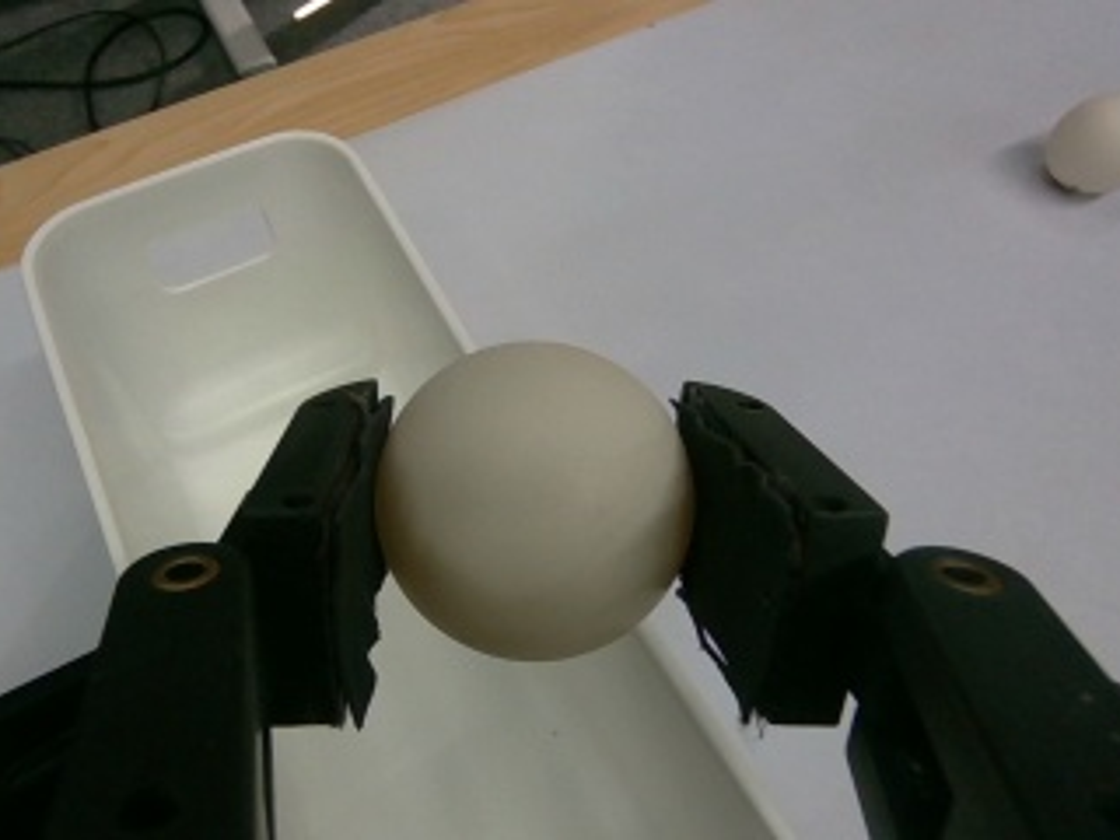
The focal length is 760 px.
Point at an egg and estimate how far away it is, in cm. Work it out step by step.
Pixel: (1111, 134)
Edge pixels: (1109, 96), (1109, 190)
Apparent size = 190 − 96 = 94 px
Physical size ≈ 3.8 cm
Distance = focal length × physical size ÷ apparent size = 760 × 3.8 ÷ 94 = 30.7 cm
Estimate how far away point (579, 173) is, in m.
0.350
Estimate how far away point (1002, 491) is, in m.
0.266
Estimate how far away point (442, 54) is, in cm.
43.0
